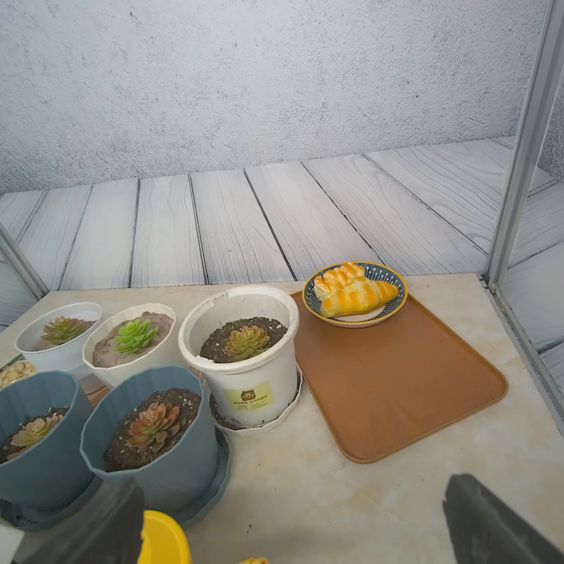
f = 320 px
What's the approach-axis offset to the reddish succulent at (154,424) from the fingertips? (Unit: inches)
Around 8.0 inches

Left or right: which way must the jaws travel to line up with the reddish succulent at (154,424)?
Left

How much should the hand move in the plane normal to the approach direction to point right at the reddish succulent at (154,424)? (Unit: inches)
Left: 6.6 inches; down: 7.6 inches

